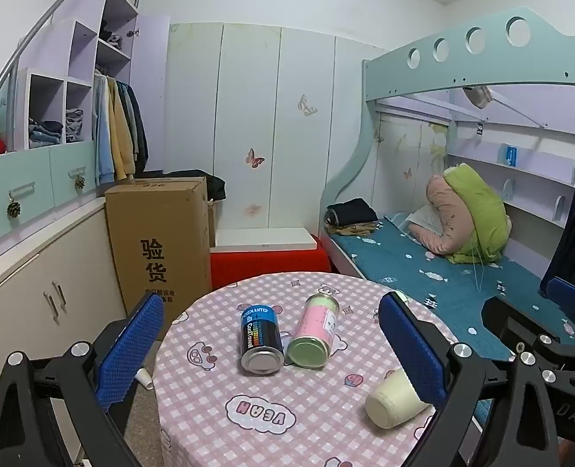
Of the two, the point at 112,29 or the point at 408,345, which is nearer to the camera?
the point at 408,345

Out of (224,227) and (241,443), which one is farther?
(224,227)

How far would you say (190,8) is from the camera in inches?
50.77

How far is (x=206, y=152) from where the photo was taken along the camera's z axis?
1701mm

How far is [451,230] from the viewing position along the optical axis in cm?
142.5

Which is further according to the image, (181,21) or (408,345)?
(181,21)

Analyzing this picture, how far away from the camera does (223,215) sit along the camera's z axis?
188.1 cm

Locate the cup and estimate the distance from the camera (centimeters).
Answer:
[393, 399], 27.2 centimeters

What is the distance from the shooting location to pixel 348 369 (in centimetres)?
40.3

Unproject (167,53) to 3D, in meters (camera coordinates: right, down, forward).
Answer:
(-0.799, -1.222, 1.386)

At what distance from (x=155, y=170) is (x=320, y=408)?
1.72 meters

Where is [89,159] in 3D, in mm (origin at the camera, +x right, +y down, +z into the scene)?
(-931, -342, 978)

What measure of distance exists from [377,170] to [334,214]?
0.56 metres

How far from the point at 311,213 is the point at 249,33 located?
1.41 m

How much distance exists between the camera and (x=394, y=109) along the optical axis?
179.9 cm

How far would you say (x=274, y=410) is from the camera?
32.2 centimetres

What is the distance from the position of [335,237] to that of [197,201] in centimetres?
98.3

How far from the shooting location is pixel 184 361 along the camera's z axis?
0.39m
